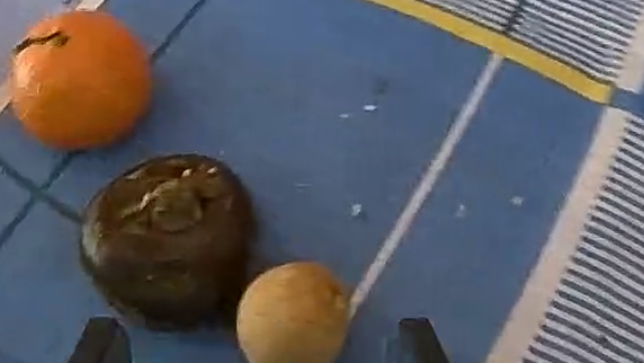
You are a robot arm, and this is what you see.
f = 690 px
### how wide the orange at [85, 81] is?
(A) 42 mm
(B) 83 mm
(A)

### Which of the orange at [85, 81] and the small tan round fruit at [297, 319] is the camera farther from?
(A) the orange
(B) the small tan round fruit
(A)

